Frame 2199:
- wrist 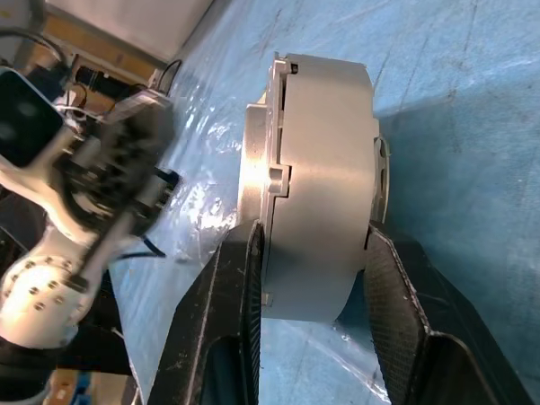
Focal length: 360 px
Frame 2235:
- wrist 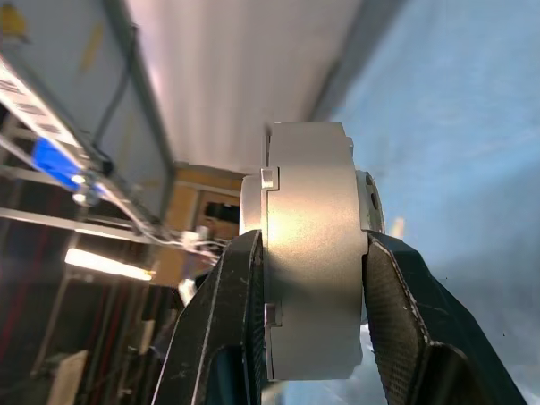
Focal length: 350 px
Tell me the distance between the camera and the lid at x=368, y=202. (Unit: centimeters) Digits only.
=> 10.0
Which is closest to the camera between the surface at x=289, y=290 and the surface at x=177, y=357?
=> surface at x=177, y=357
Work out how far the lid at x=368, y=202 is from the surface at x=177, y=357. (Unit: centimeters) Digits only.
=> 6.4
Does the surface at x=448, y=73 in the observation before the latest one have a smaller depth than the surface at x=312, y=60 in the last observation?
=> yes
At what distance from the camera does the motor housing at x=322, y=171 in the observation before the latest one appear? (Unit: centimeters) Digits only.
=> 8.7
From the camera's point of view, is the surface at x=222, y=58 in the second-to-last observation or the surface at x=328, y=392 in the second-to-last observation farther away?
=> surface at x=222, y=58 in the second-to-last observation
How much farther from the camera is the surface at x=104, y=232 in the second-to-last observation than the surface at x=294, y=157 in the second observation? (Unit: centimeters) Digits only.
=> 9.4
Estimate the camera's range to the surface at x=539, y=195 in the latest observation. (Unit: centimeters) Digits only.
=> 17.7
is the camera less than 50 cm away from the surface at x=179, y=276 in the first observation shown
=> yes
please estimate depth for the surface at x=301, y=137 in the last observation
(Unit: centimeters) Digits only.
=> 11.2
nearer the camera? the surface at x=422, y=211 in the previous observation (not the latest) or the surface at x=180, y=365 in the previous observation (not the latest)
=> surface at x=180, y=365 in the previous observation (not the latest)
